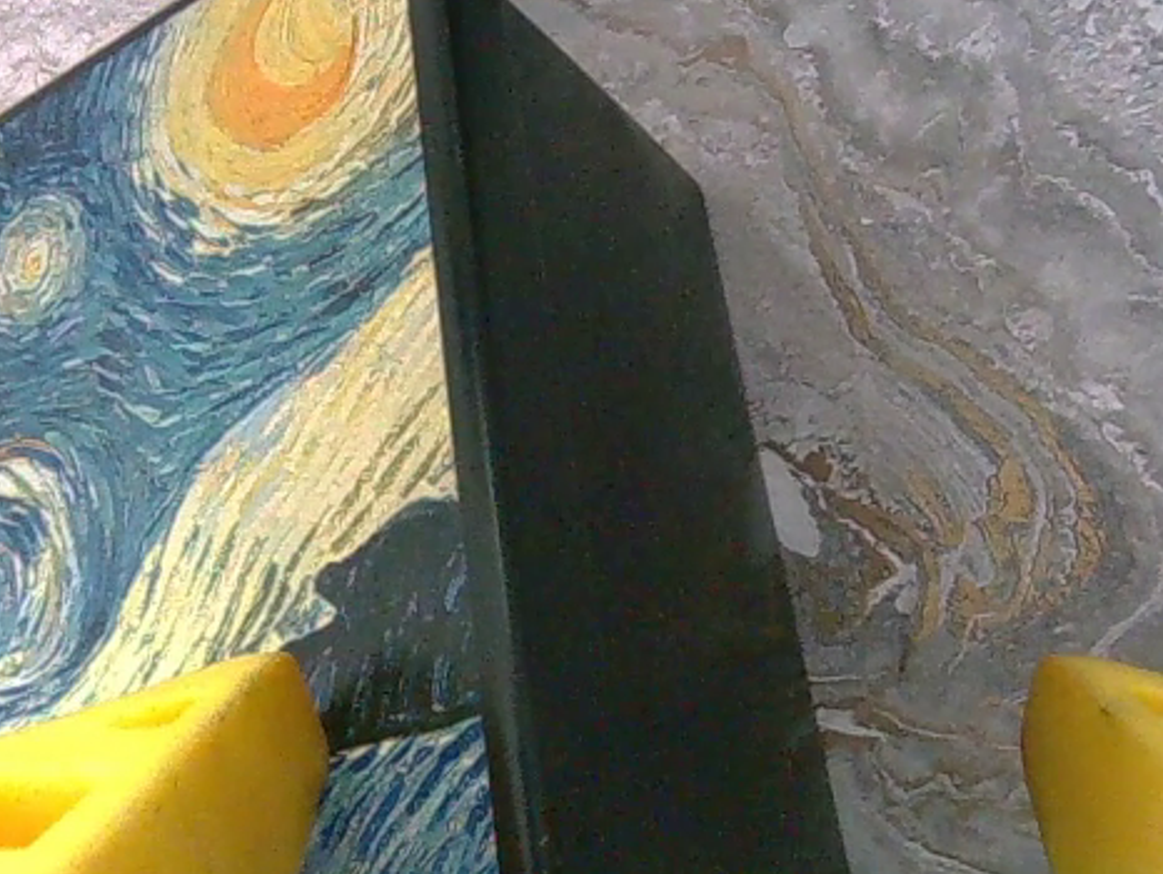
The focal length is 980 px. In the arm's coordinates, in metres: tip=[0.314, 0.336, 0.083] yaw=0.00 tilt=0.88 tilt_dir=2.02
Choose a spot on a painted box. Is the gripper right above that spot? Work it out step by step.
Painted box: at (163, 295)
Where the gripper would land: (881, 692)
Gap right in the image ≈ -0.060 m
Gap up in the image ≈ 0.049 m
Image right, in the arm's axes = (cos(yaw), sin(yaw)) = (cos(0.00), sin(0.00)) = (1.000, 0.000)
Image up, in the arm's axes = (-sin(yaw), cos(yaw)) = (0.000, 1.000)
Move = gap right * image right + gap up * image up = -0.060 * (1.000, 0.000) + 0.049 * (0.000, 1.000) = (-0.060, 0.049) m
Goal = tip + move = (0.314, 0.336) + (-0.060, 0.049) = (0.254, 0.385) m
Length of the move = sqrt((-0.060)^2 + 0.049^2) = 0.077 m
Lined up (within 0.02 m)? 0.077 >= 0.02, so no
